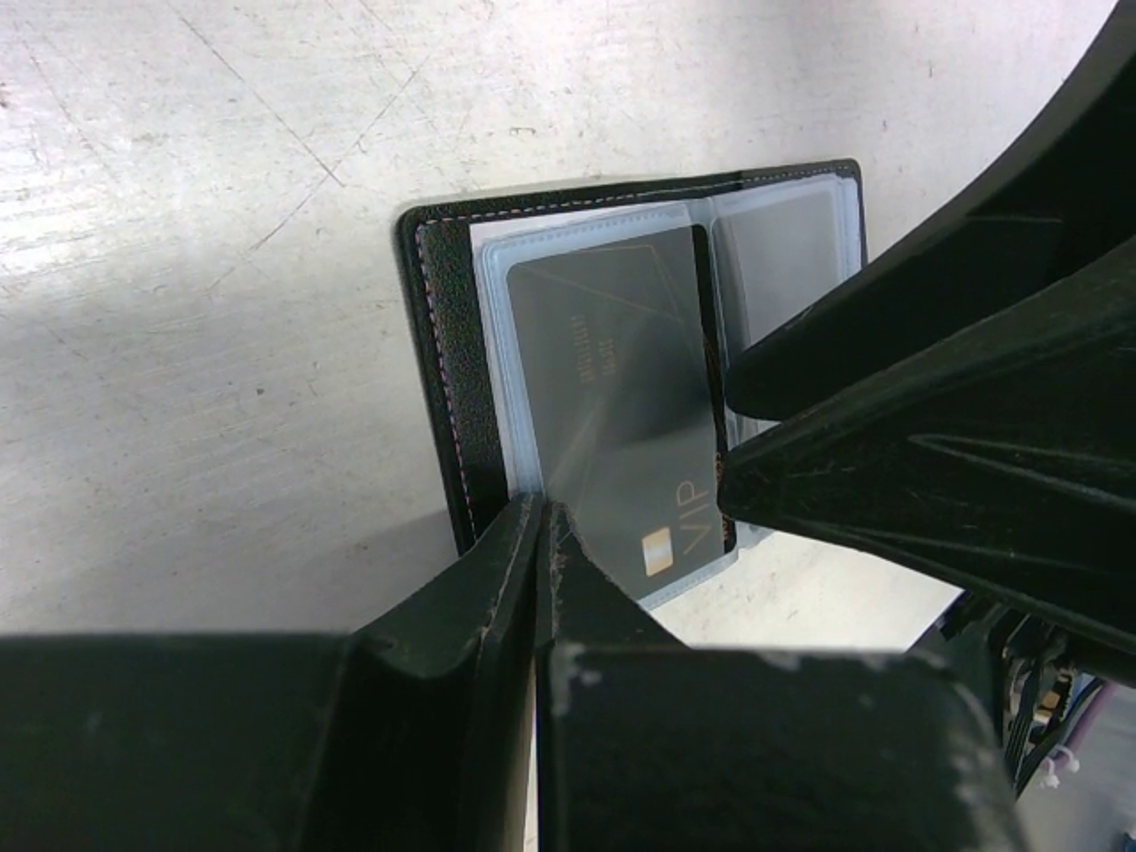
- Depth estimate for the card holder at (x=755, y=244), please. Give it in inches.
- 7.4 in.
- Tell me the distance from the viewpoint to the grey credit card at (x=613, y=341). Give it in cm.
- 15.9 cm.
